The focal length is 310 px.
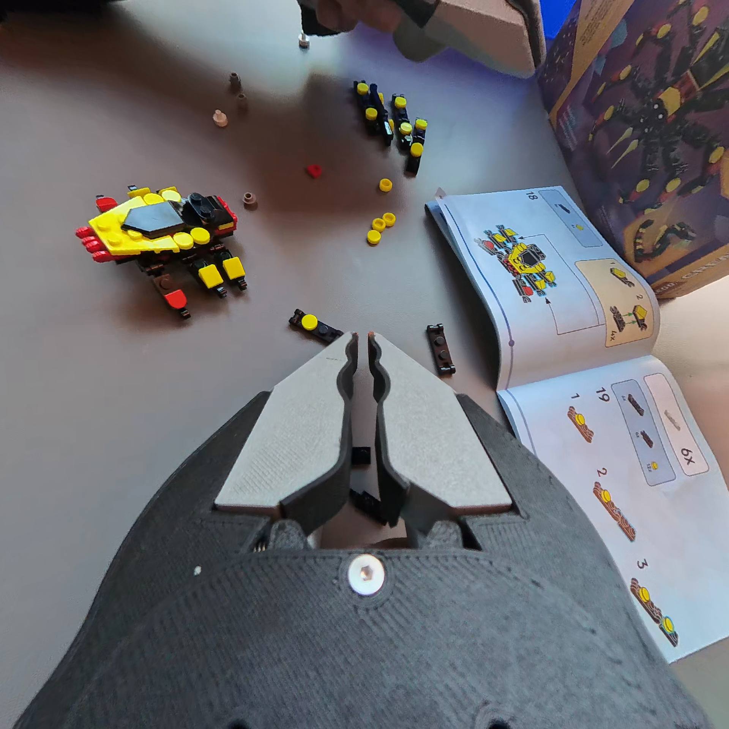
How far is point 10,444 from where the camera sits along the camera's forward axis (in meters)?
0.132

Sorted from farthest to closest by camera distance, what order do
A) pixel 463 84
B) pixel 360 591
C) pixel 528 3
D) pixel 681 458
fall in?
pixel 463 84 → pixel 681 458 → pixel 528 3 → pixel 360 591

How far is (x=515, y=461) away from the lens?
0.074m

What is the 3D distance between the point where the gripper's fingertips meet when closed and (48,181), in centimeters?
19.7

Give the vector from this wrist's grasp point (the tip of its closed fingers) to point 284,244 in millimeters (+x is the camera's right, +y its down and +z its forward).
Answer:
(-46, -55, 24)

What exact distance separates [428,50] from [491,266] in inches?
4.85

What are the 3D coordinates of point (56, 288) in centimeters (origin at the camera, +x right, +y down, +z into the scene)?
(-15.5, -3.8, 15.4)

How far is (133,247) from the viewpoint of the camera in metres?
0.132

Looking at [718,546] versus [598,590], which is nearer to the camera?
[598,590]

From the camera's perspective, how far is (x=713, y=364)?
18.7cm

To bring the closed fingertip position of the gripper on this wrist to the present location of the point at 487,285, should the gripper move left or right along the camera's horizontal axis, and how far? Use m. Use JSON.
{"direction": "right", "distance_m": 0.066}

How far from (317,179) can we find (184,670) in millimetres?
219

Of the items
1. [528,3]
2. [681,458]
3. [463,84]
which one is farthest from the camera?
[463,84]

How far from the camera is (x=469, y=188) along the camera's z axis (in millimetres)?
205

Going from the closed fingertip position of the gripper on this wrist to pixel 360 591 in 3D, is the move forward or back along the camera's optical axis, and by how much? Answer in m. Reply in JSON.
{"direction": "back", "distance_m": 0.102}

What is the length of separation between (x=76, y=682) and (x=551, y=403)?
0.609 feet

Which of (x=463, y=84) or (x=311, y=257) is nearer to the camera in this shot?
(x=311, y=257)

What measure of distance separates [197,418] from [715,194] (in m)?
0.264

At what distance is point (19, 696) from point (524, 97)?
431 millimetres

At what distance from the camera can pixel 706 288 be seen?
203 mm

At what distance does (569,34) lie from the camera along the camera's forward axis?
20.9 cm

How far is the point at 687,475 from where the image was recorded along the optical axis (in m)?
0.161

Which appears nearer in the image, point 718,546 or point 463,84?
point 718,546

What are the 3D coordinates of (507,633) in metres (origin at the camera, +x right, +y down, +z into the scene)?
(0.020, 0.038, 0.044)

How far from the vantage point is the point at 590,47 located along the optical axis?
19.5cm

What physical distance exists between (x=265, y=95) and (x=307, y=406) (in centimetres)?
23.3

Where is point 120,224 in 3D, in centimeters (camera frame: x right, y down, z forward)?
(-10.7, -6.1, 13.4)
